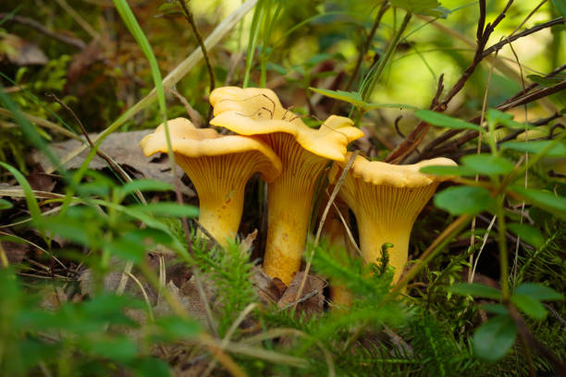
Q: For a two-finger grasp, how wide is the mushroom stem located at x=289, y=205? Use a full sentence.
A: From the image, the width of the mushroom stem located at x=289, y=205 is estimated at 0.6 inches.
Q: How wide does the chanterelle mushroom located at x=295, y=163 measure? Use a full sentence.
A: A gripper closing on the chanterelle mushroom located at x=295, y=163 needs an opening of about 2.2 inches.
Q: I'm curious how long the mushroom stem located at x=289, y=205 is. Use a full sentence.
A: The true length of the mushroom stem located at x=289, y=205, not its pixel size, is 2.2 inches.
